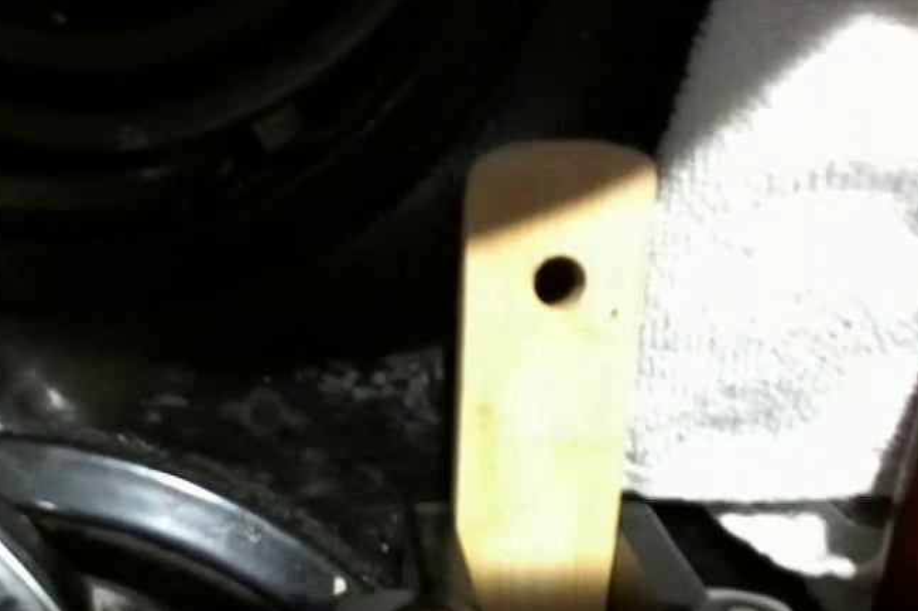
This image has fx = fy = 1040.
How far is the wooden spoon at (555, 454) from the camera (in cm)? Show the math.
True size ≈ 2.5 cm
Opposite edges: (453, 443), (624, 463)
Apparent size = √((624 - 453)² + (463 - 443)²) = 172 px
Distance from the camera = focal length × true size / apparent size = 1040 × 2.5 / 172 = 15.1 cm
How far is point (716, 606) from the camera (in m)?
0.131
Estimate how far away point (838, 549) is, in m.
0.183
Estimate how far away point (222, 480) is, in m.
0.203
